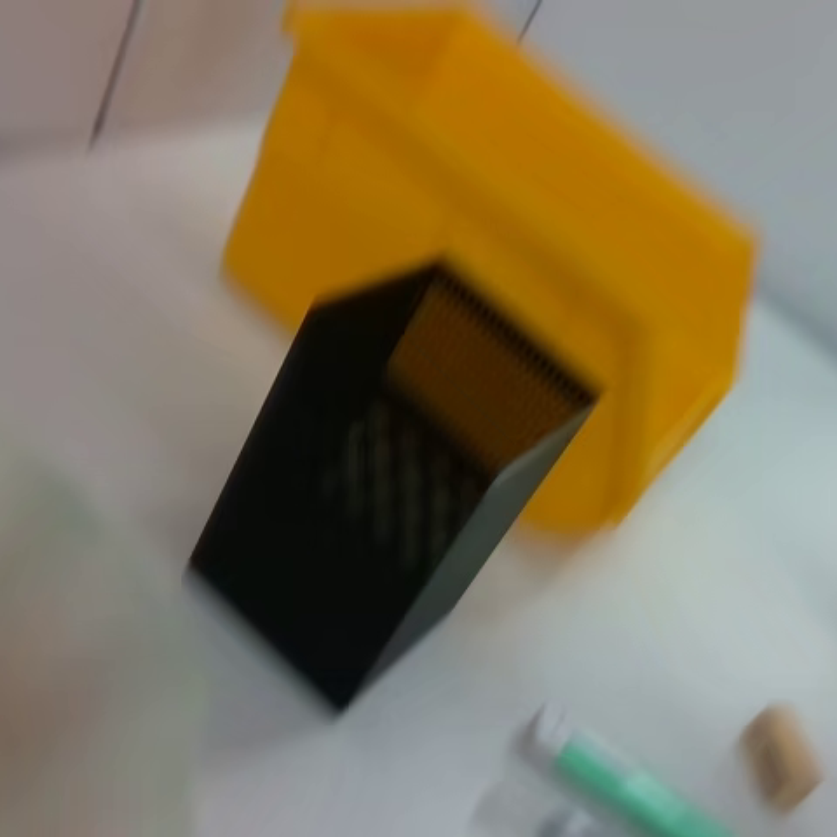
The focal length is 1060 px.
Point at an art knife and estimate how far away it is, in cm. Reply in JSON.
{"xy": [630, 787], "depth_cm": 40.8}
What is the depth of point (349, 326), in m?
0.336
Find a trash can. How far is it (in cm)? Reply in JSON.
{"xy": [483, 229], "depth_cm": 42.2}
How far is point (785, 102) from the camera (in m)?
0.795
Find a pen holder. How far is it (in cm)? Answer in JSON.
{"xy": [386, 490], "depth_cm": 31.3}
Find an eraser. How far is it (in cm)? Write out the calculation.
Pixel: (778, 755)
Edge pixels: (759, 713), (801, 802)
Size in the image = √((801 - 759)² + (802 - 713)²) = 98 px
Real size ≈ 4.0 cm
Depth = focal length × real size / size in the image = 1060 × 4.0 / 98 = 43.3 cm
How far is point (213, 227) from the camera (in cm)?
55.2
